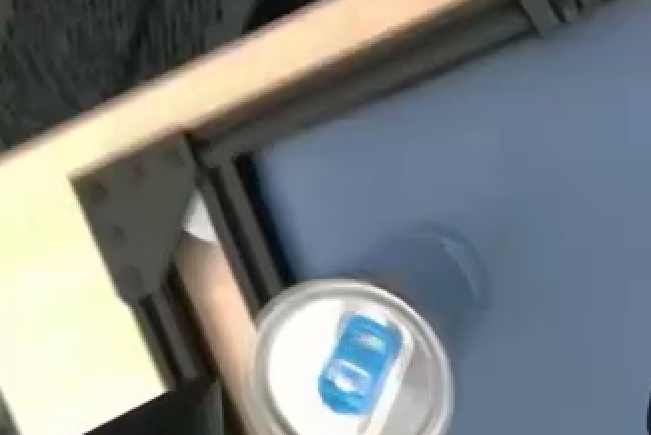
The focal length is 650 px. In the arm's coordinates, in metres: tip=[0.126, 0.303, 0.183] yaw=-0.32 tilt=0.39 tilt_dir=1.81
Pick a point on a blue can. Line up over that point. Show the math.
Blue can: pixel (353, 375)
Going straight down, the gripper lands at: (488, 327)
Offset right in the picture ≈ -0.028 m
Offset up in the picture ≈ -0.003 m
Picture right, in the arm's axes = (cos(yaw), sin(yaw)) = (cos(-0.32), sin(-0.32)) = (0.949, -0.315)
Picture up, in the arm's axes = (-sin(yaw), cos(yaw)) = (0.315, 0.949)
Move = offset right × picture right + offset up × picture up = -0.028 × (0.949, -0.315) + (-0.003) × (0.315, 0.949) = (-0.028, 0.006) m
Goal = tip + move = (0.126, 0.303) + (-0.028, 0.006) = (0.098, 0.309) m
Length of the move = √((-0.028)² + 0.006²) = 0.029 m
Lined up before moving (within 0.02 m)? 0.029 ≥ 0.02, so no
